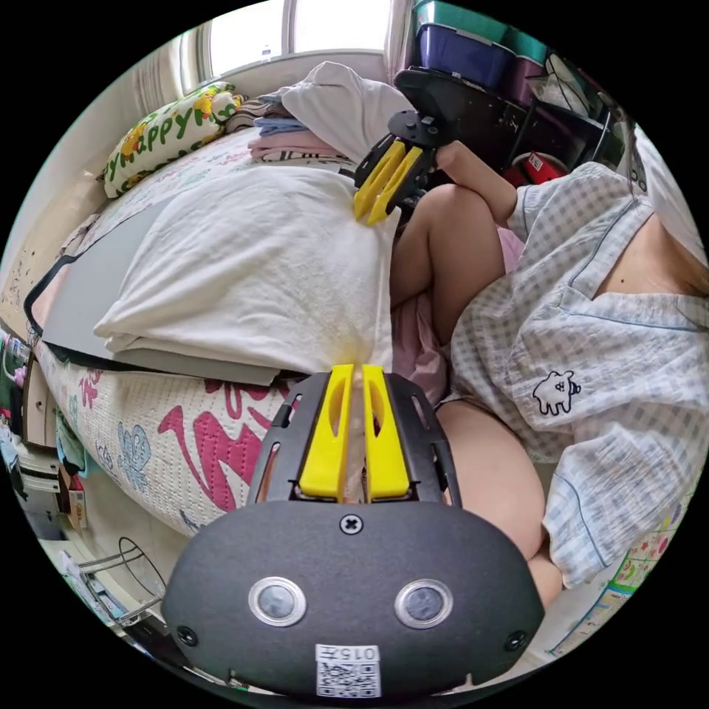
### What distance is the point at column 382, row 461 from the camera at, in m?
0.068

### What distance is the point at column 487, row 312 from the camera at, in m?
0.304

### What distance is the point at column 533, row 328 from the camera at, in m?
0.206

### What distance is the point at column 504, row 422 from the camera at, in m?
0.258

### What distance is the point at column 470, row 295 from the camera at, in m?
0.343

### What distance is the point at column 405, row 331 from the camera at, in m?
0.522

